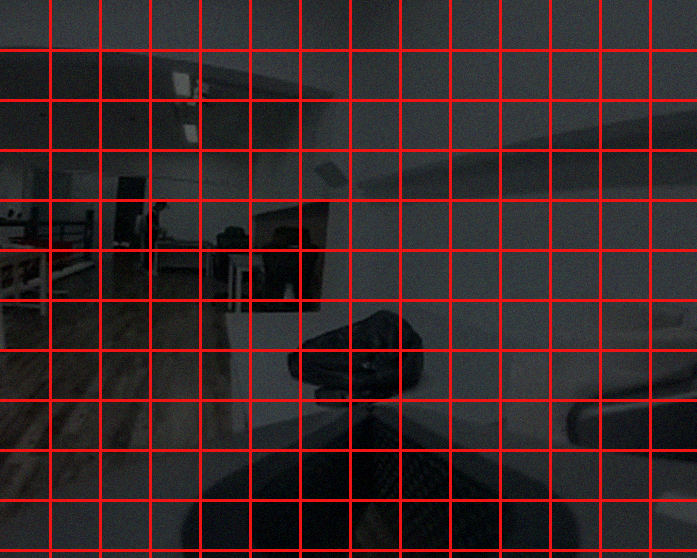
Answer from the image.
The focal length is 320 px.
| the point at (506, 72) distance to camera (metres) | 1.00 |
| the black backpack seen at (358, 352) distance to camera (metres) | 0.85 |
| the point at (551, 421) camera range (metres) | 0.14 |
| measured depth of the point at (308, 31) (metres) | 1.96 |
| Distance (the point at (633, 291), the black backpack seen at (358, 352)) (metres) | 0.84 |
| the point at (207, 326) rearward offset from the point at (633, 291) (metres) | 2.75 |
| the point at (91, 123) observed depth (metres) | 4.78 |
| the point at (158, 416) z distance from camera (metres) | 1.71 |
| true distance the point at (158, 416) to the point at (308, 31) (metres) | 2.73 |
